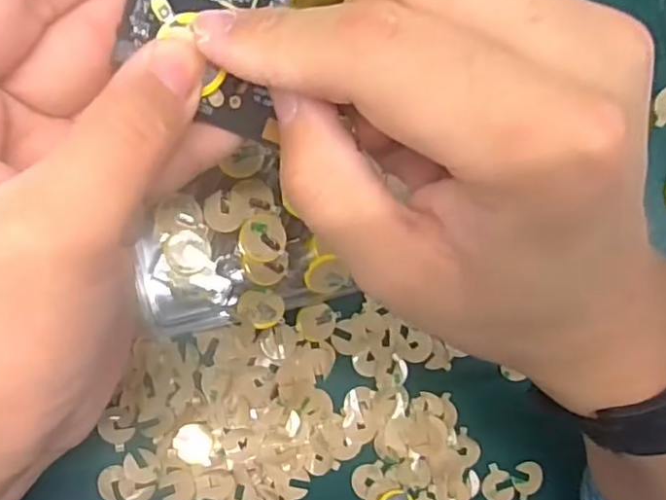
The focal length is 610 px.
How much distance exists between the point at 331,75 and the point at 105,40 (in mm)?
62

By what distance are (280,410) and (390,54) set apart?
19.5cm

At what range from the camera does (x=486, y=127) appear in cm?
14.3

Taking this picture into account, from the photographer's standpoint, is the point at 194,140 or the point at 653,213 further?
the point at 653,213

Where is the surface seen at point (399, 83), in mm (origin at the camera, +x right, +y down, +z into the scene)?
(12, -34, 146)

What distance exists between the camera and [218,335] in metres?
0.291

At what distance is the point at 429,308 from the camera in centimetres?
17.9

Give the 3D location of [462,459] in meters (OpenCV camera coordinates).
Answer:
(0.066, 0.111, 0.321)

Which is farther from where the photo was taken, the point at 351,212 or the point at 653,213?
the point at 653,213

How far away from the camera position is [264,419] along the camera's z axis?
0.291 metres

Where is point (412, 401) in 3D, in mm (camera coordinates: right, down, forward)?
(39, 80, 318)

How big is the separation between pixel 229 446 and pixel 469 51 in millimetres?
209

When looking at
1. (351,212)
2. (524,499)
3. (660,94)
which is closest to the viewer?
(351,212)

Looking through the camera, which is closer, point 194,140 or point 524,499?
point 194,140

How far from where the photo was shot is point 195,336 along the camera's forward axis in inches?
11.32

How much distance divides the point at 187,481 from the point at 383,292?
0.162m

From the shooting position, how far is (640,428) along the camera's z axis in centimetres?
21.7

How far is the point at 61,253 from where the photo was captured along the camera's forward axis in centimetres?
13.4

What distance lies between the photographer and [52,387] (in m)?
0.140

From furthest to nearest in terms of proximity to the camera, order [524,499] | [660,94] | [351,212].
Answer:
[660,94] > [524,499] > [351,212]

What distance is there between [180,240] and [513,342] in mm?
136

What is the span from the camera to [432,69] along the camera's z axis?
0.144m
